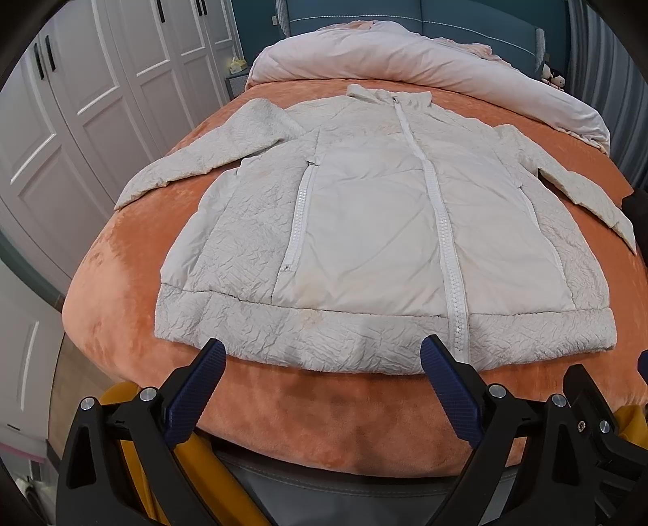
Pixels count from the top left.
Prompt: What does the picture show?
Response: A pale zip-up jacket is spread out on an orange-covered bed, with gripper jaws in the foreground and white wardrobe doors to the left.

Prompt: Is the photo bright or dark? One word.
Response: Bright

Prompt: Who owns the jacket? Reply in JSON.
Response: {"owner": null, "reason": "can't tell from the photo"}

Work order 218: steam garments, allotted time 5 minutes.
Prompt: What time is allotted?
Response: The allotted time is 5 minutes.

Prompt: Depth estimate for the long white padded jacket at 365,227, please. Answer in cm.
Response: Maybe 23.4 centimeters.

